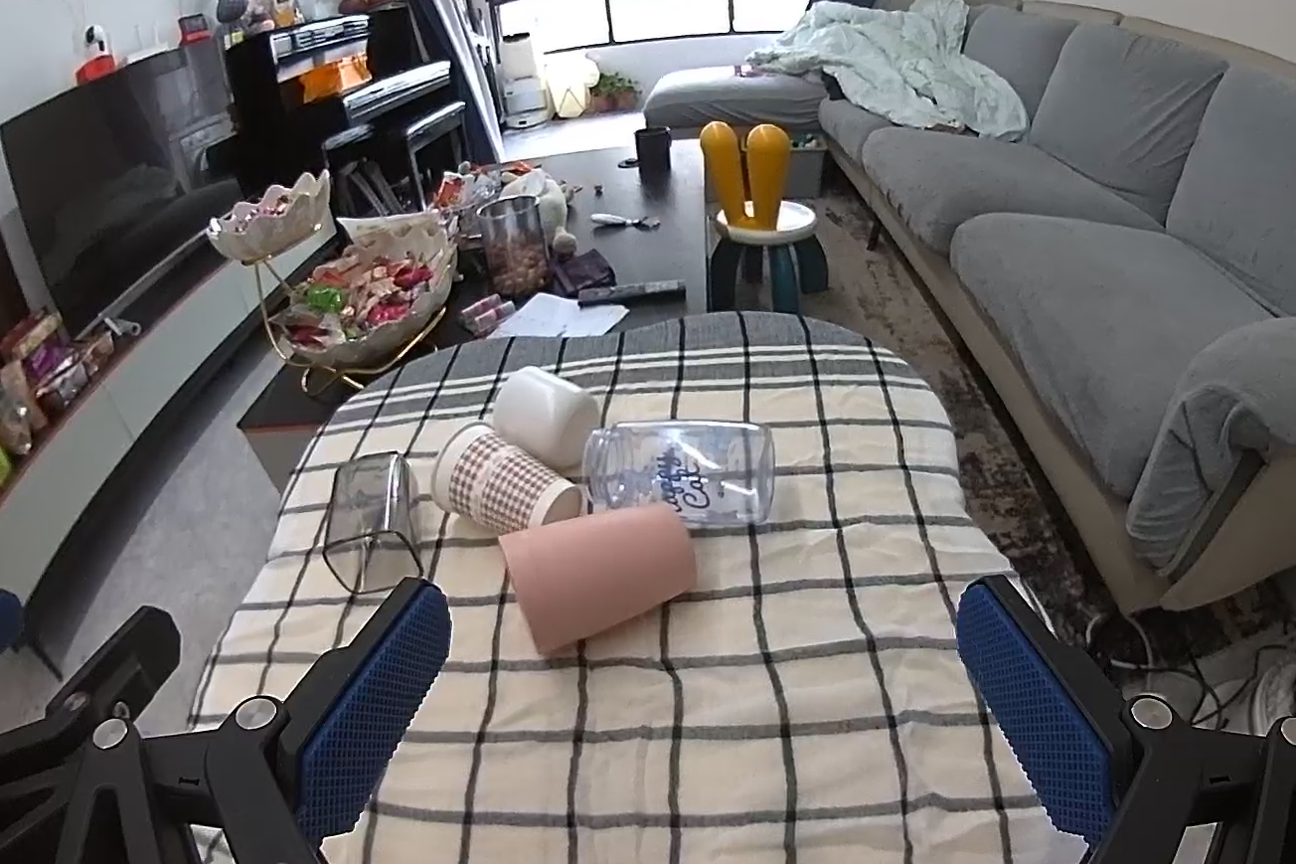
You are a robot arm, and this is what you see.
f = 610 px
Question: As seen in the photo, which lies farther from the camera: the white cup at pixel (547, 417) or the paper cup at pixel (585, 574)?
Answer: the white cup

Question: What's the paper cup at pixel (585, 574)'s width? A rough figure will do. Don't use digits.
Answer: seven centimetres

Question: need distance the checked cloth at pixel (756, 798) to the paper cup at pixel (585, 574)
A rough figure will do. Don't use digits.
Answer: fifteen centimetres

